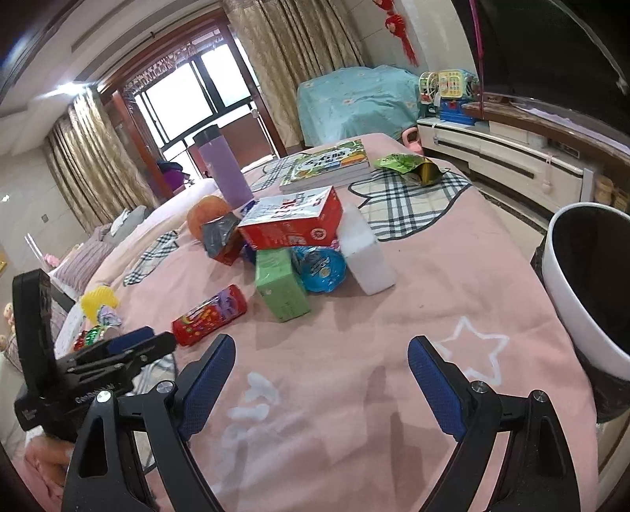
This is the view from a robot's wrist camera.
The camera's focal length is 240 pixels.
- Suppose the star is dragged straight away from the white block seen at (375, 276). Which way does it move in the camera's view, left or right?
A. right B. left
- A
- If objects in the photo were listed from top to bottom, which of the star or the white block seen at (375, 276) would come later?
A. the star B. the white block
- A
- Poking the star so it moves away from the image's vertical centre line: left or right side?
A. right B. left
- B
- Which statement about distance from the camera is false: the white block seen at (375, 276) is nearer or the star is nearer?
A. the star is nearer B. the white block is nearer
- B
